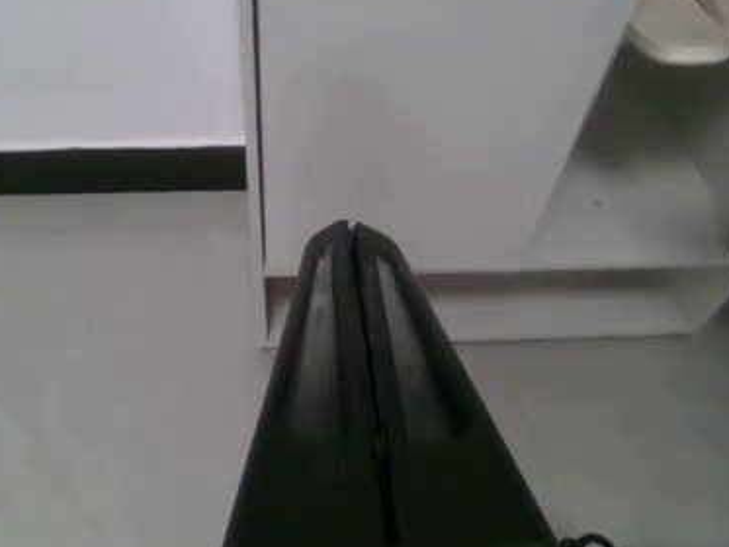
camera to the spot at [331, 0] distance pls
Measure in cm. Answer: 36.6 cm
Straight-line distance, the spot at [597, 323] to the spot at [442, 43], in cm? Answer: 40.6 cm
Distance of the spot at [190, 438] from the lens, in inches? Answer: 22.4 in
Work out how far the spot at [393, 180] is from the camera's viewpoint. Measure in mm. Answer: 479 mm
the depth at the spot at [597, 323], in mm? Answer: 696 mm
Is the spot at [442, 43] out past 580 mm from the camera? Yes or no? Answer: No
